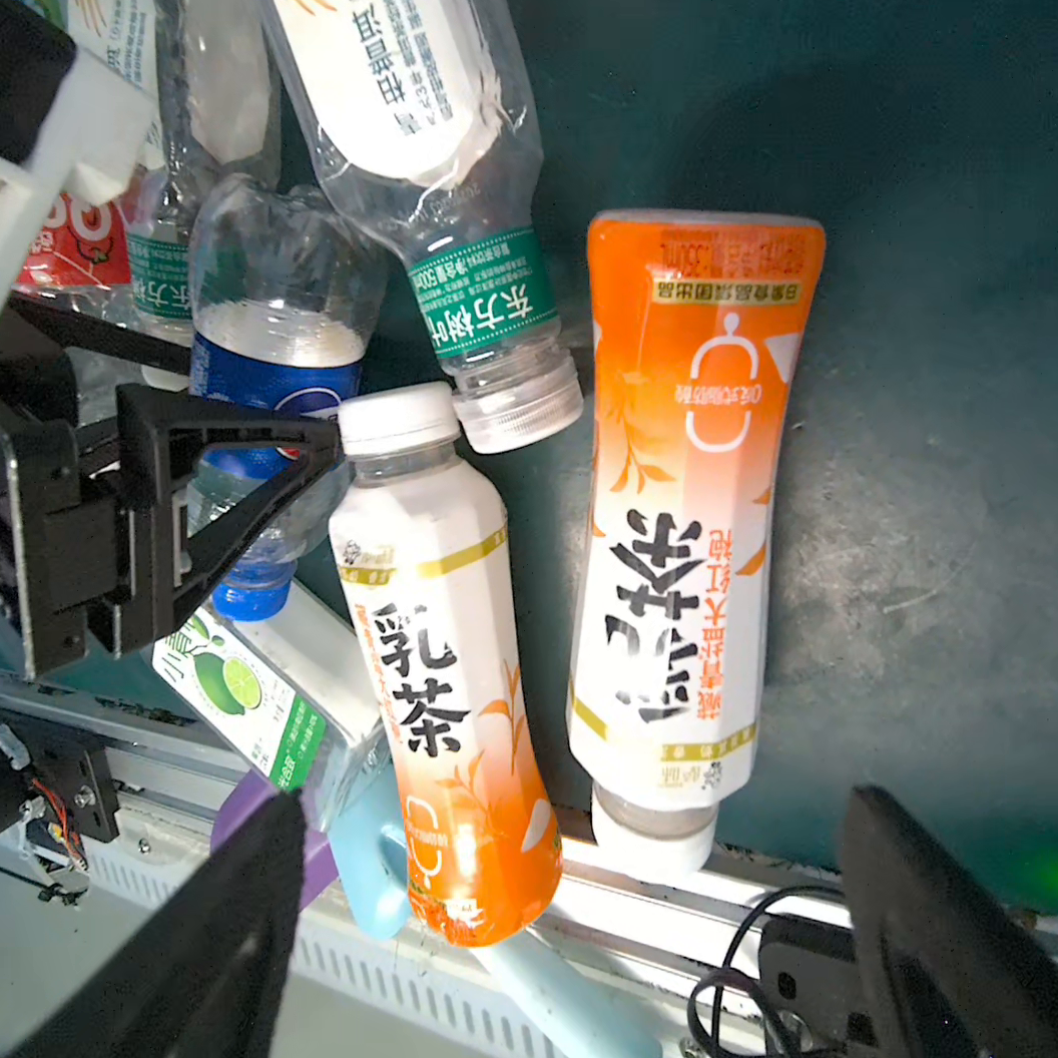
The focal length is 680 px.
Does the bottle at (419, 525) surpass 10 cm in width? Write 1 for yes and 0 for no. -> 0
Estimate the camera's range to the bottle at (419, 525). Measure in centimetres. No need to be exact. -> 22 cm
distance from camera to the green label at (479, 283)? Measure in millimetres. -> 195 mm
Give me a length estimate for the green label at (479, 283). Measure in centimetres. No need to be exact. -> 4 cm
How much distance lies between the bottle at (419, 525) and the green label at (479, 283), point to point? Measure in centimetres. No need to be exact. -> 7 cm
